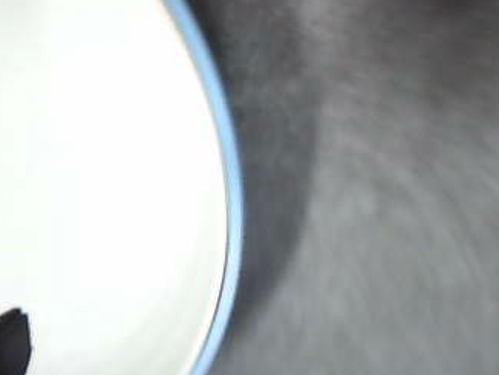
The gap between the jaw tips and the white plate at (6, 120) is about 4.7 inches.
